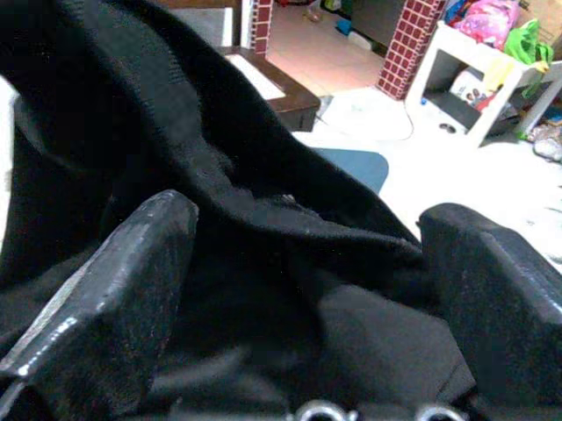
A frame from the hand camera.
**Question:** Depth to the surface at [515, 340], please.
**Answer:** 6.3 cm

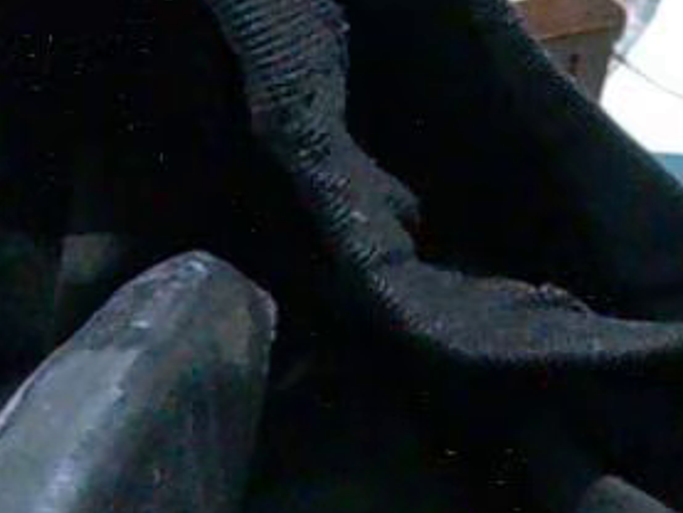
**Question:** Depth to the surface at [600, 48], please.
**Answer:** 84.4 cm

